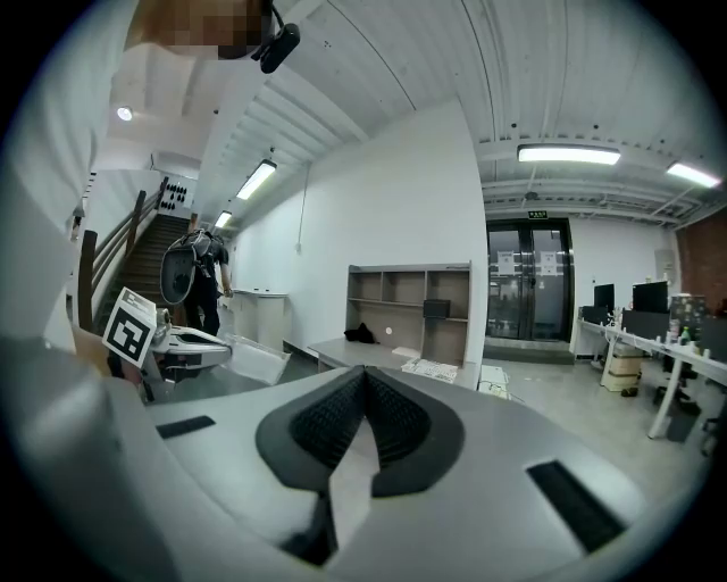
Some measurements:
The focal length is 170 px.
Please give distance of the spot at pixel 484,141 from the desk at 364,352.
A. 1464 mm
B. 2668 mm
B
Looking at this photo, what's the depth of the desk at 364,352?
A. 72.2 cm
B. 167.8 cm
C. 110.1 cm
C
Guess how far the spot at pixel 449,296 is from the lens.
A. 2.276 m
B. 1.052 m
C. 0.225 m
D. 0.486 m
B
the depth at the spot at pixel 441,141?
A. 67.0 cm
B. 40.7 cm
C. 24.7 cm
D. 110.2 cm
D
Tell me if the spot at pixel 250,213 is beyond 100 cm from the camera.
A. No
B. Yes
B
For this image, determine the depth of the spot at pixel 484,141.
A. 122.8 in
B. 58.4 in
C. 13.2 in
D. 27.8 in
B
